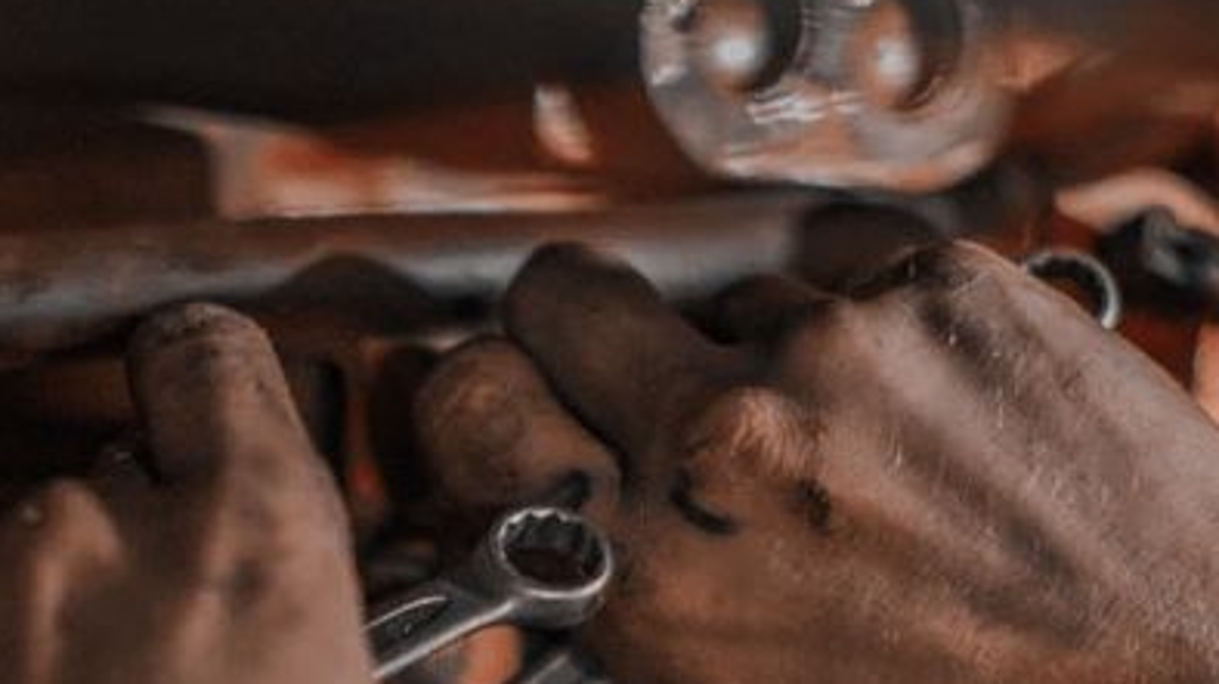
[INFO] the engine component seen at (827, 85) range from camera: 752mm
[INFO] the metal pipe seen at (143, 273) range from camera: 664mm
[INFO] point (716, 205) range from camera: 731mm
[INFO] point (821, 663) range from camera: 690mm
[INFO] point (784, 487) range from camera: 680mm
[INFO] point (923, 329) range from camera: 699mm
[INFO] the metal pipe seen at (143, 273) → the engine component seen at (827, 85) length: 144mm
